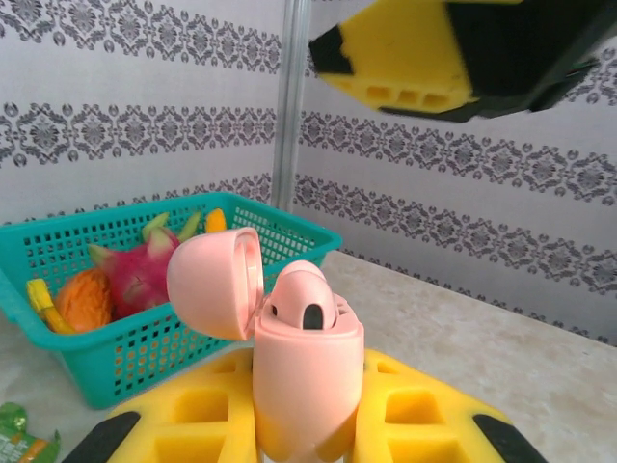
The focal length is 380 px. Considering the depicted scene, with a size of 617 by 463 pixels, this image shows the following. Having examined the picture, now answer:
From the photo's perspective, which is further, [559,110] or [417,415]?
[559,110]

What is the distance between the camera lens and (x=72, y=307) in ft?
1.212

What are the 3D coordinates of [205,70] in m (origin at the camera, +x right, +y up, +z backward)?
(-0.155, 0.264, -0.609)

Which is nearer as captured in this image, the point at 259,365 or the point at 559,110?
the point at 259,365

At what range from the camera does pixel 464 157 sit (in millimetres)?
631

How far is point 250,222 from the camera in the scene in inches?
23.47

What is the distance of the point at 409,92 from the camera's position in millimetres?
149

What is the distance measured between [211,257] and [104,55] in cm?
52.4

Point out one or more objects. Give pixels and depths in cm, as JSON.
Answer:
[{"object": "pink earbud", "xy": [301, 302], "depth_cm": 6.4}, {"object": "pale pink charging case", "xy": [307, 387], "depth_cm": 6.2}]

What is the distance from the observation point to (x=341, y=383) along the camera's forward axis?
0.064m

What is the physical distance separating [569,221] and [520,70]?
1.793ft

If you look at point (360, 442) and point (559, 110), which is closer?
point (360, 442)

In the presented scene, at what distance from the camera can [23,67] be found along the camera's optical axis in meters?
0.411

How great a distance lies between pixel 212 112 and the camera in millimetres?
647

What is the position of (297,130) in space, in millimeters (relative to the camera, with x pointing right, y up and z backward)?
(-10, 217, -793)

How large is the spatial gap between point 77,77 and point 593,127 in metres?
0.687

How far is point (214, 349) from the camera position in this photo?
413mm

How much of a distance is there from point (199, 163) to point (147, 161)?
0.334 ft
